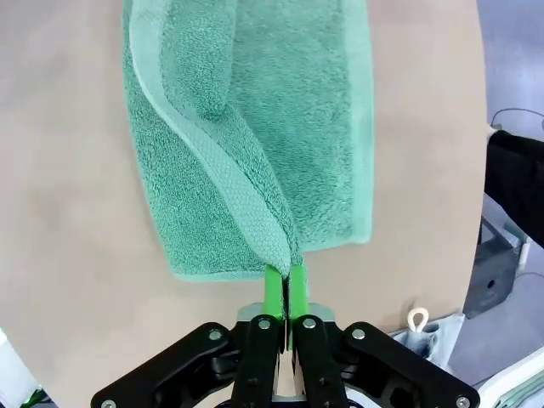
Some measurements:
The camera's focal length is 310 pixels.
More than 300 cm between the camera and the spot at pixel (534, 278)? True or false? False
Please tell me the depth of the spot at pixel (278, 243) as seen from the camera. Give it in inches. 5.5
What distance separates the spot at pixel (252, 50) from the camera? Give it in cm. 19.7
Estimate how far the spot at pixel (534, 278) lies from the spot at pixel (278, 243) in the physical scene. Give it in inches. 88.7
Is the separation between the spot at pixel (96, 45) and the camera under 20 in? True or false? True
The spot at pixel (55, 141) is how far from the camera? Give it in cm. 20.7
